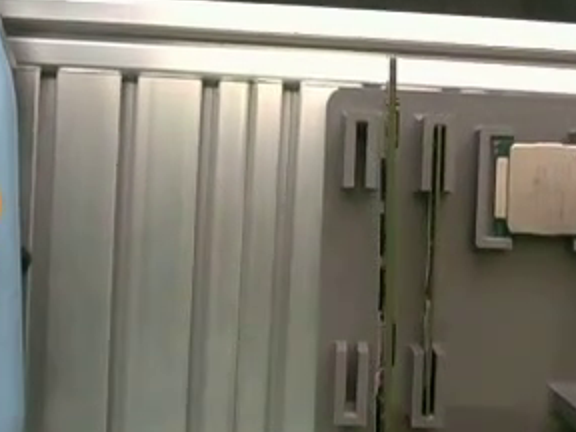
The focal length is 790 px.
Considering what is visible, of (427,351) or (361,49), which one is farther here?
(361,49)

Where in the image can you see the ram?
(395, 251)

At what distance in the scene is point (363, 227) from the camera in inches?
15.11

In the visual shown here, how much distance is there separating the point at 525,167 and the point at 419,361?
105 millimetres

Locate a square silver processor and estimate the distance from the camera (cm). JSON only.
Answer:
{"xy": [549, 191], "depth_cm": 36.7}

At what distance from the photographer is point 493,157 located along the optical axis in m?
0.371

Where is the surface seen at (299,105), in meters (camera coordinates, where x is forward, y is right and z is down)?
(0.393, 0.006, -0.055)

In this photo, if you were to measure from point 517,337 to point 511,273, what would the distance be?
1.26 inches

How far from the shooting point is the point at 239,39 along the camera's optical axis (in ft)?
1.318

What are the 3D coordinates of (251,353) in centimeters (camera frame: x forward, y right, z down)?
(39.3, -1.8, 6.8)

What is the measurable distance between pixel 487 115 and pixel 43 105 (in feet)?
0.717

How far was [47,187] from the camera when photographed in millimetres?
397

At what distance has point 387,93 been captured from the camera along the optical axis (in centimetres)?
38.2

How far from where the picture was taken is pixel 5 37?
372mm

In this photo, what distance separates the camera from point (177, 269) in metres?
0.395

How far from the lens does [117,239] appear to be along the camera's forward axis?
396 mm

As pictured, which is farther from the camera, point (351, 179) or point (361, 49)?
point (361, 49)

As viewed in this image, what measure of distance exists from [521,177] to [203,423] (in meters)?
0.197
